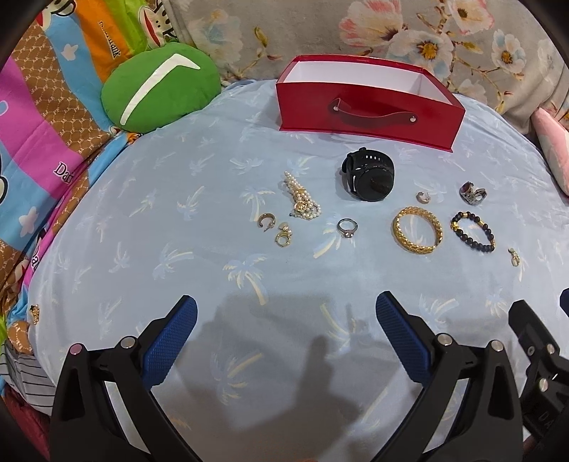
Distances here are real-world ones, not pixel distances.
The point at 164,389 and the point at 440,209 sit about 346 mm from each other.
The estimated depth of the point at 226,295 from the camera is 182 mm.
In this image, the depth of the point at 225,390 is roughly 131 mm.
In camera coordinates, the point at 423,325 has a depth of 73 mm.
The camera is separated from the point at 176,223 by 242 mm.
The straight-line distance between the point at 226,295 and the point at 423,325 is 155 mm.
